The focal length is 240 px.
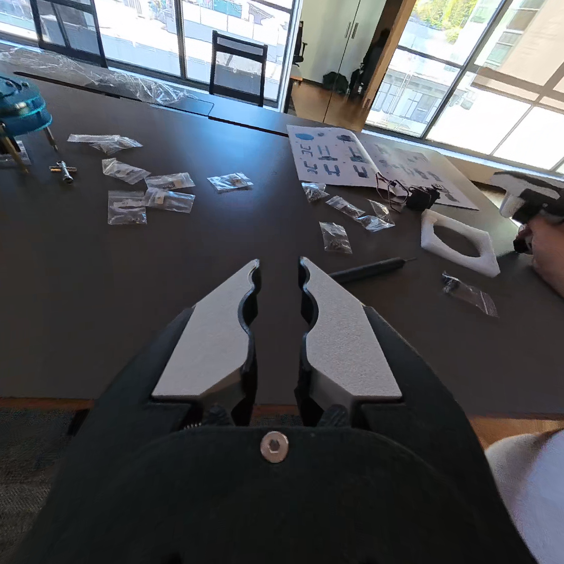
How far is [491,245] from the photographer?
0.404 metres

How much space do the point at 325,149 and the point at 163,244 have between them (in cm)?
44.9

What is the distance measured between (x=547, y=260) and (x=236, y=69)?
2501 millimetres

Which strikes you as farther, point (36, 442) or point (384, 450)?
point (36, 442)

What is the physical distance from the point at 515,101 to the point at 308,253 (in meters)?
4.827

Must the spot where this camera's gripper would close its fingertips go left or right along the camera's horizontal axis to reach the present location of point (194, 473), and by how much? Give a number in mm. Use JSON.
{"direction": "left", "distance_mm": 17}

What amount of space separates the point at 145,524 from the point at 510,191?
568 mm

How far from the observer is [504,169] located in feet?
11.646

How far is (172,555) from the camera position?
0.124 ft

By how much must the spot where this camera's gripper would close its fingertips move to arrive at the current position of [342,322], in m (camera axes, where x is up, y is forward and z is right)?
(-0.029, -0.066, 0.023)

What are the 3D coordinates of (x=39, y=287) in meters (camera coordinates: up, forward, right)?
(-0.005, 0.209, -0.214)

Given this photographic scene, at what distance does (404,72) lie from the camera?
2941 millimetres

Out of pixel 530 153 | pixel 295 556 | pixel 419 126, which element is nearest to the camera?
pixel 295 556

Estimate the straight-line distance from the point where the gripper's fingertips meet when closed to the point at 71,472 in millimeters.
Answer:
124

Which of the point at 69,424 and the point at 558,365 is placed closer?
the point at 558,365

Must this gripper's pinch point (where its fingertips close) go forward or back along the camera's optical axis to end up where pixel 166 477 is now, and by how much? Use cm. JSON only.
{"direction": "back", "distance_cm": 10.7}

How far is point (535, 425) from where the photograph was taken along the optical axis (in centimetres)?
23.5

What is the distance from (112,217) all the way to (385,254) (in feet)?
1.180

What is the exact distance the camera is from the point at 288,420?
208 millimetres

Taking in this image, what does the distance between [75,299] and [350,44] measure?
10.655 ft

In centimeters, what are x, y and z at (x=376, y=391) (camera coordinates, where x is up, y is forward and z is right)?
(-3.0, 6.5, 2.6)

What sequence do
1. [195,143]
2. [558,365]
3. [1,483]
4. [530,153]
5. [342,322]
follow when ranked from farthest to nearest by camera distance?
[530,153]
[1,483]
[195,143]
[558,365]
[342,322]

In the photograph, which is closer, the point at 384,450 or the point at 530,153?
the point at 384,450

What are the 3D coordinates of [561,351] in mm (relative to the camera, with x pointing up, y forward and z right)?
(-86, 295, 349)

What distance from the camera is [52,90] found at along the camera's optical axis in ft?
1.501

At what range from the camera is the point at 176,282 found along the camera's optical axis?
0.793 ft

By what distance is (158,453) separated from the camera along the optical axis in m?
0.049
